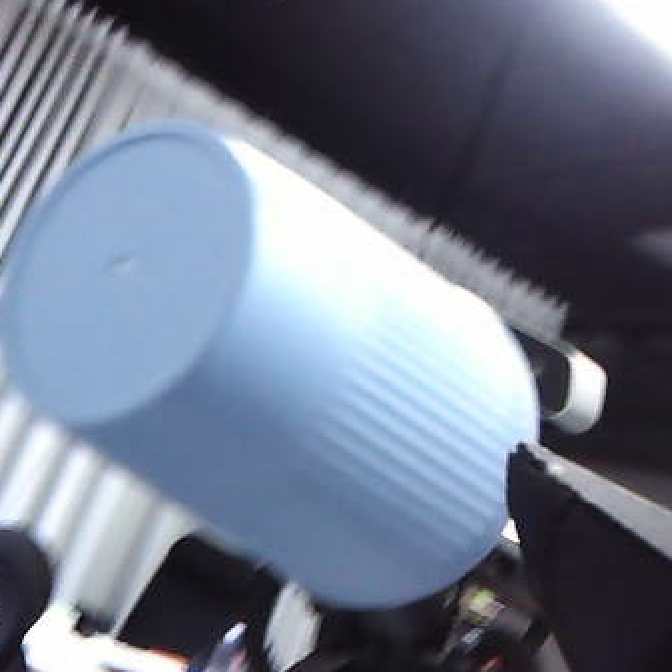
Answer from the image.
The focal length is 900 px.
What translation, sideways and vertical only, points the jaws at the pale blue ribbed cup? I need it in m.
right by 0.004, then up by 0.012
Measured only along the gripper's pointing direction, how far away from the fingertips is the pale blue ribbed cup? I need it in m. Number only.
0.011
